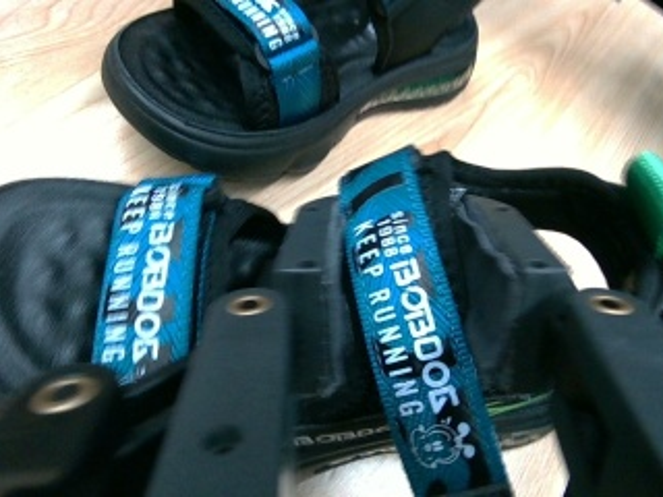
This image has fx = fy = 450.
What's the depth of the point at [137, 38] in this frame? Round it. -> 16 centimeters.
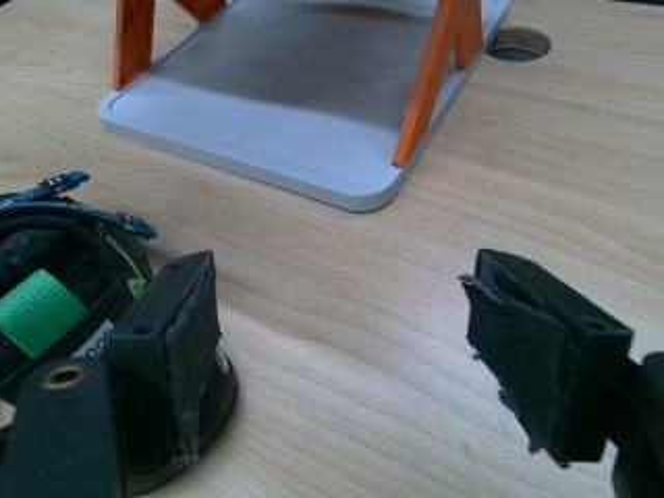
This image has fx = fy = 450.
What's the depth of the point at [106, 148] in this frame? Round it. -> 32 centimeters.
